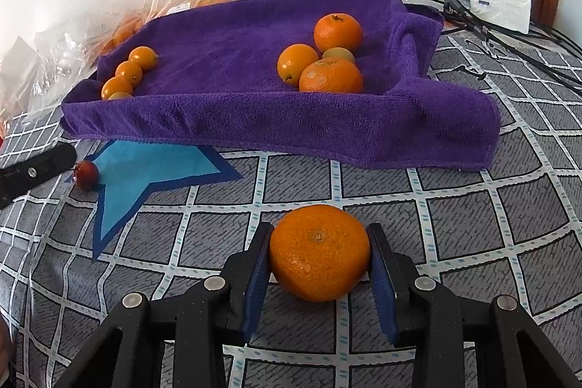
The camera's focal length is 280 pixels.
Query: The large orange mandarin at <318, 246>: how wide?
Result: Around 1.4 inches.
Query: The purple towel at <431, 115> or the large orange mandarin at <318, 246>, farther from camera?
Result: The purple towel.
